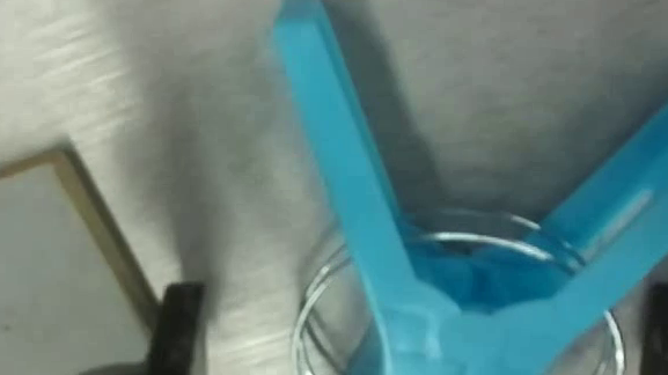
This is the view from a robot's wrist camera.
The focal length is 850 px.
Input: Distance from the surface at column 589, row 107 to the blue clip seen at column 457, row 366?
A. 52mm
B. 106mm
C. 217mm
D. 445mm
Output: A. 52mm
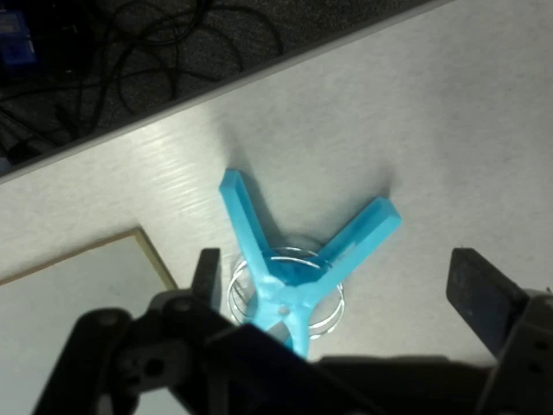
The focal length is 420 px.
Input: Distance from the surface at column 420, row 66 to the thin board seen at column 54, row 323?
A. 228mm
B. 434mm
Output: A. 228mm
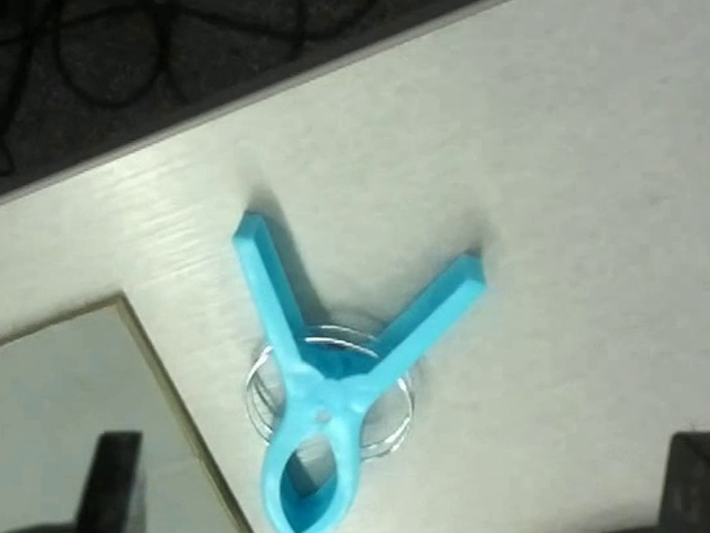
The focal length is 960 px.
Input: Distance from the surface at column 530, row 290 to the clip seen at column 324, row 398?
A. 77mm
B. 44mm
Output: A. 77mm
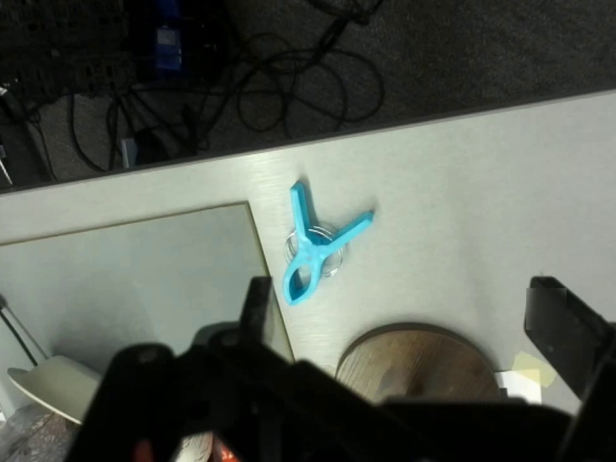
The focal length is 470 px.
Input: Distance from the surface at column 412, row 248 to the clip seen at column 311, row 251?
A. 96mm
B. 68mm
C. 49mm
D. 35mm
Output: A. 96mm
